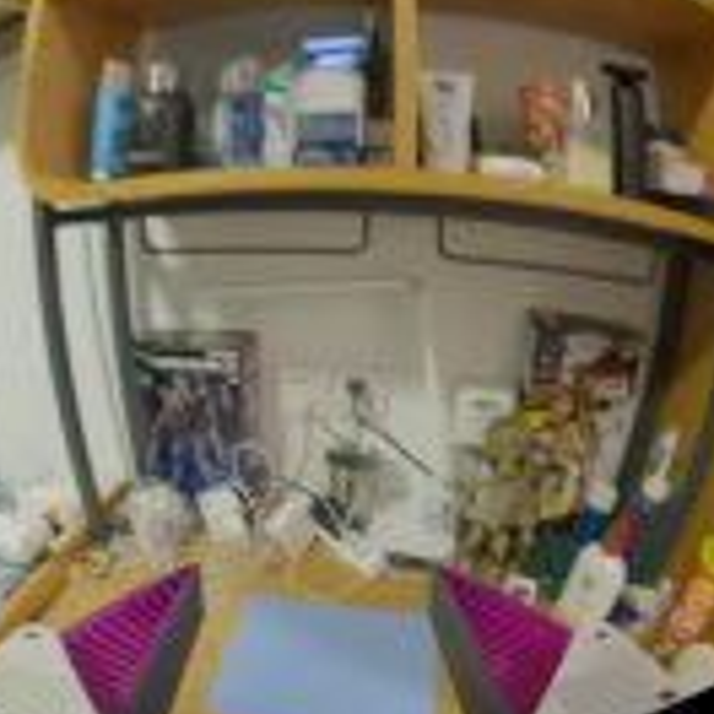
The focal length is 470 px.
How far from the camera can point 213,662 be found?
48.0 centimetres

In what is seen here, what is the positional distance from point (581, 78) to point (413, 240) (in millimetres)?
388

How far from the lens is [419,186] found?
389mm

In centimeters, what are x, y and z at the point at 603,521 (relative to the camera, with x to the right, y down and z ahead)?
(40.4, 25.5, 65.4)

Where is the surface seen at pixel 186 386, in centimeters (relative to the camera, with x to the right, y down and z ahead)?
(-26.4, 4.4, 70.3)

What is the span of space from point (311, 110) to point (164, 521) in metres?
0.59

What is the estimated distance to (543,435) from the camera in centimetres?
67.6

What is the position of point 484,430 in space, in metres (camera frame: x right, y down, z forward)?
(0.196, 0.108, 0.701)

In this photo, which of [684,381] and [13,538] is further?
[13,538]

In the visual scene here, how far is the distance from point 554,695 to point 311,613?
0.58 m

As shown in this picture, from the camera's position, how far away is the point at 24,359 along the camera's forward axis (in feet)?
2.73

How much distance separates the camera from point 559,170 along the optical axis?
401mm

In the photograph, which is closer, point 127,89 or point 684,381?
point 127,89

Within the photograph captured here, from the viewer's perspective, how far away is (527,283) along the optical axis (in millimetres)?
681

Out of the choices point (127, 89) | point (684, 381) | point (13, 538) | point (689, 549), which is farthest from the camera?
point (13, 538)

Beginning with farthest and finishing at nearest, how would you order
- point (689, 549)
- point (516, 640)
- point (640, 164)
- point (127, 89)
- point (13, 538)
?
point (13, 538) → point (689, 549) → point (127, 89) → point (640, 164) → point (516, 640)

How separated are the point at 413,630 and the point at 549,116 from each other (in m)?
0.66

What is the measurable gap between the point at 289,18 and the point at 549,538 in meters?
0.89

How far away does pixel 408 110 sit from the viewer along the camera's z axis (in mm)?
366

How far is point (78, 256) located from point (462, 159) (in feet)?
2.18

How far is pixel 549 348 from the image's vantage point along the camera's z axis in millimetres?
633

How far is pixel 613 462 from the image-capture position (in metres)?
0.68

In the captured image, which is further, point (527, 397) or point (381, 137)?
point (527, 397)
